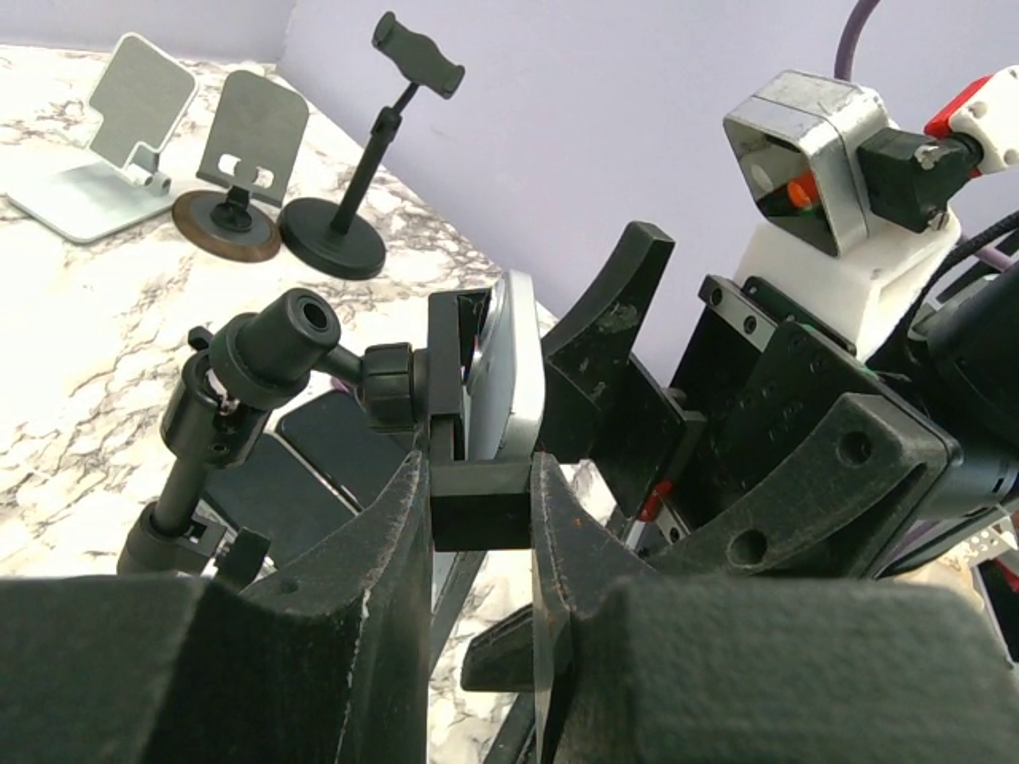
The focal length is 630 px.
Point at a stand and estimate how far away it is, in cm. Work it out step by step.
Position in the image: (327, 234)
Endpoints: (316, 269), (432, 44)
Size in pixels = sqrt((432 - 316)^2 + (269 - 44)^2) = 253 px
Actual size ≈ 22.6 cm
Depth = focal length * actual size / size in pixels = 630 * 22.6 / 253 = 56.3 cm
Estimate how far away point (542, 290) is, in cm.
83.3
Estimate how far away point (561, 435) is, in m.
0.250
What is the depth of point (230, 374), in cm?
16.2
